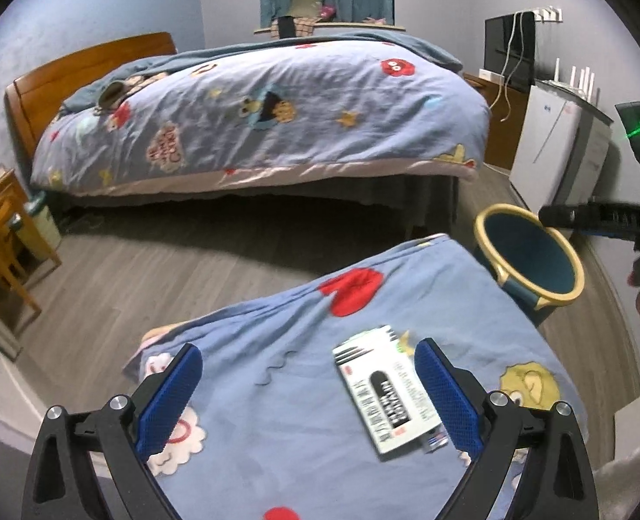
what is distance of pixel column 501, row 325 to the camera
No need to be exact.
The camera sees pixel column 501, row 325 at a depth of 0.30 m.
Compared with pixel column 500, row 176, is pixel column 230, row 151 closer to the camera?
yes
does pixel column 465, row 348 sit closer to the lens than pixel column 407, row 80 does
yes
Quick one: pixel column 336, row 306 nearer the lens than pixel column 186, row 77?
yes
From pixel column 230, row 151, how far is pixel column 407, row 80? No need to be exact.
The direct distance between pixel column 230, row 151 and pixel column 407, row 80 works out to 0.45 m.
